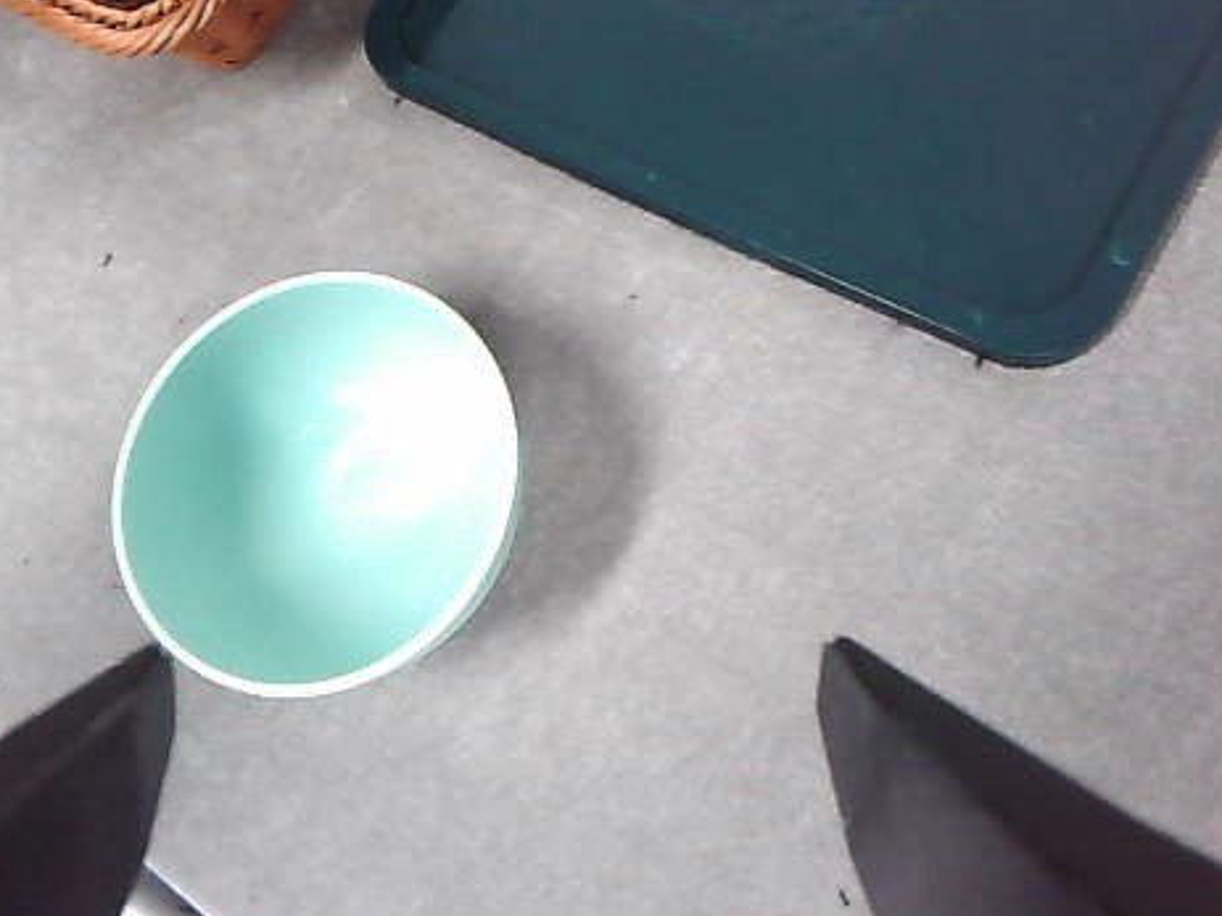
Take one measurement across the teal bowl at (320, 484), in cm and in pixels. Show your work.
Physical span ≈ 12.1 cm
Edges: (315, 275), (315, 695)
Apparent span = 695 - 275 = 420 px
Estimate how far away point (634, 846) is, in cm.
32.5
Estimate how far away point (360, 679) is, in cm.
31.9
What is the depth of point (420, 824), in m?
0.343
